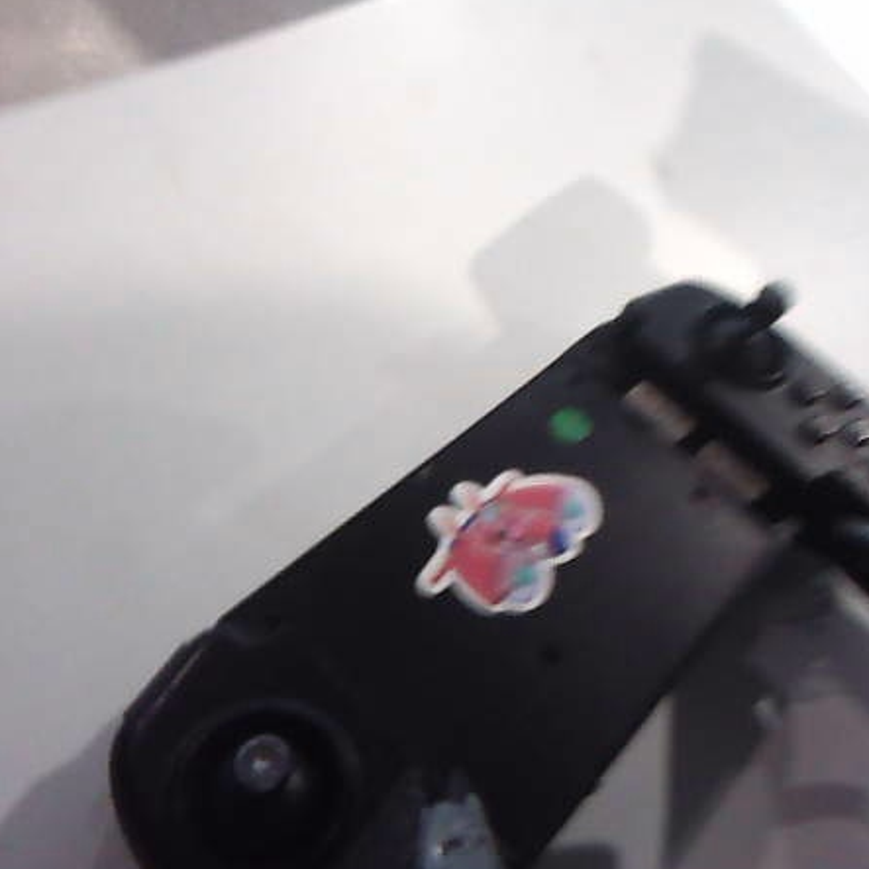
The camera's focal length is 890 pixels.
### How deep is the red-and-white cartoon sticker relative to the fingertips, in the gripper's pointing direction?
approximately 11.4 cm

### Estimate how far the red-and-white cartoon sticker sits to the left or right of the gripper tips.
right 0.6 cm

